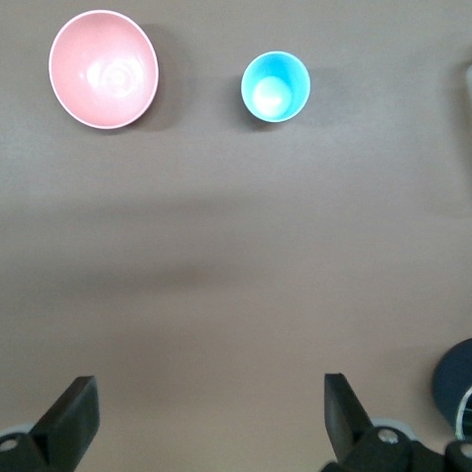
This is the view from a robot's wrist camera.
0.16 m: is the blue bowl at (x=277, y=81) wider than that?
no
